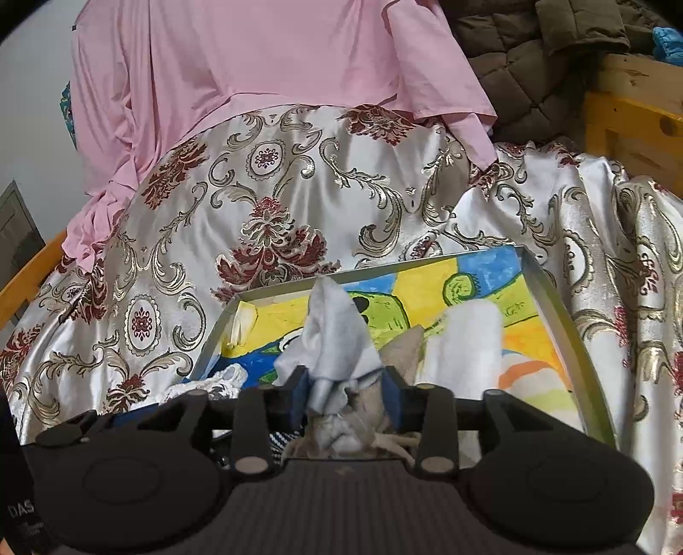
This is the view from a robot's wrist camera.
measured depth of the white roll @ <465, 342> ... 182 millimeters
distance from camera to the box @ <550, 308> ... 243 millimeters
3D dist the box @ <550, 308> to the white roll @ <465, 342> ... 128 millimeters
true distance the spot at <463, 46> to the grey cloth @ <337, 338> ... 568 millimeters
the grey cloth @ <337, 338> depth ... 140 millimeters
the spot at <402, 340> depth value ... 235 millimeters
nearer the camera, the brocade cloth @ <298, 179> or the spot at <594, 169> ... The spot at <594, 169>
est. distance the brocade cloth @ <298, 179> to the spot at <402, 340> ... 259 millimeters
